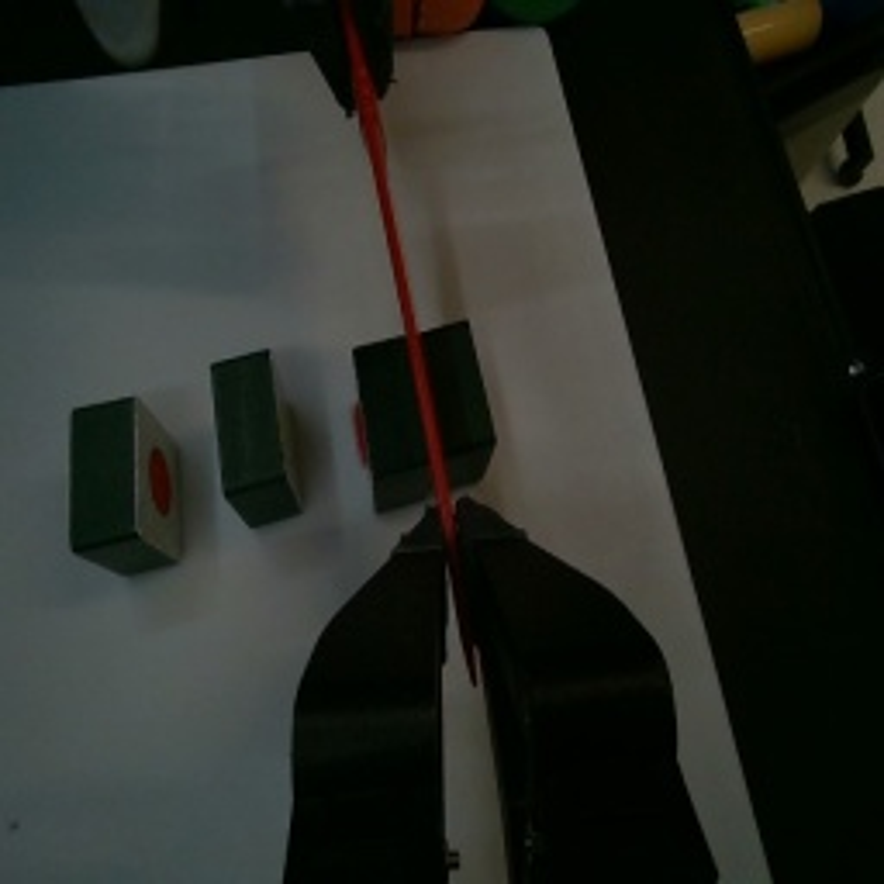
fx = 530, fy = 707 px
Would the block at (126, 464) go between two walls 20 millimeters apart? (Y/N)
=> N.
